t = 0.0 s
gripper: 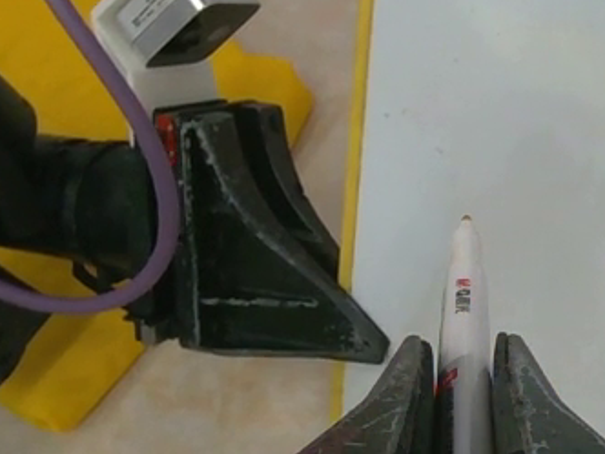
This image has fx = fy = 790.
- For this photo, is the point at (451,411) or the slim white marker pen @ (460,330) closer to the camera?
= point at (451,411)
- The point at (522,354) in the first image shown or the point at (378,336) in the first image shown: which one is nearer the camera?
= point at (522,354) in the first image shown
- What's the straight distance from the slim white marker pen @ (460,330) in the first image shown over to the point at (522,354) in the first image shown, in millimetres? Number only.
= 25
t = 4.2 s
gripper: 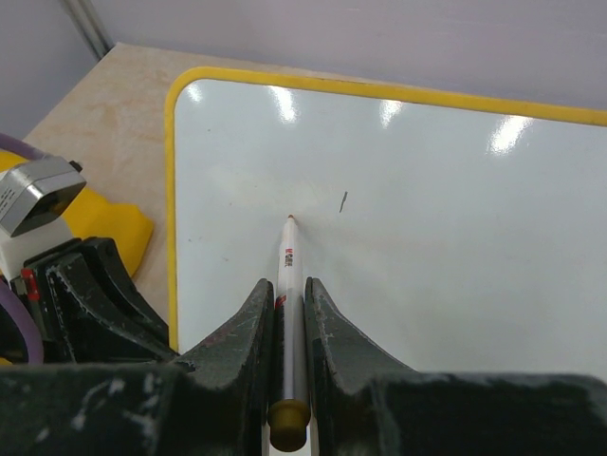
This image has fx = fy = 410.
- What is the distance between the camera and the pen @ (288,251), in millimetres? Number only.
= 172
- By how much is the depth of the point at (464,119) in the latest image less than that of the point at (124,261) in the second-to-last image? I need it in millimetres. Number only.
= 179
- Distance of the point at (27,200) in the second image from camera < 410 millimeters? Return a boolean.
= True
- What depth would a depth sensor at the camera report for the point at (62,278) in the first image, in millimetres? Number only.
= 425
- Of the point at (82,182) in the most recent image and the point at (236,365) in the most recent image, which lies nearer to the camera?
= point at (236,365) in the most recent image
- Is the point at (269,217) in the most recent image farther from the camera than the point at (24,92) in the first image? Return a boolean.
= False
